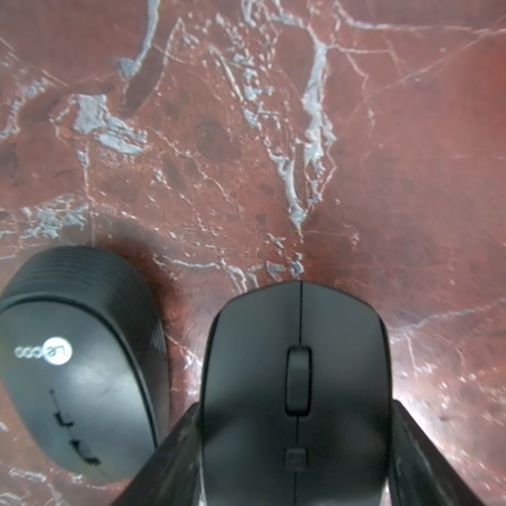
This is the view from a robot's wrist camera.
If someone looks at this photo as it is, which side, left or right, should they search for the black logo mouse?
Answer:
left
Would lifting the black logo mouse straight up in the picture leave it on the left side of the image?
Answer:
yes
